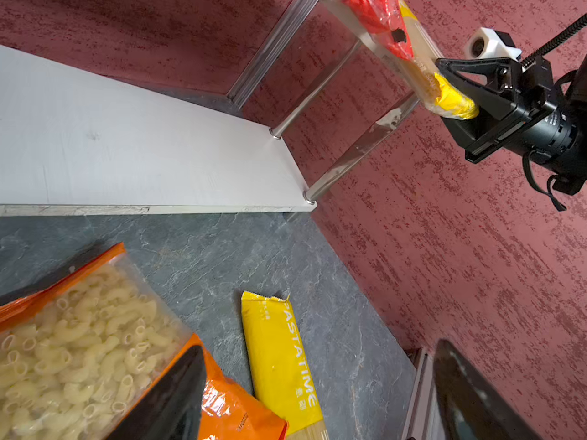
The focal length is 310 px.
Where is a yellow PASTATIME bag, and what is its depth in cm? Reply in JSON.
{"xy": [275, 349], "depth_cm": 39.6}
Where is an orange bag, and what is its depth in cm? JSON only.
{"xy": [242, 431], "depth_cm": 29.6}
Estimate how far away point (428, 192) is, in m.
0.65
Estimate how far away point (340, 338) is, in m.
0.53
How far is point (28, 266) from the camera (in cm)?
29.2
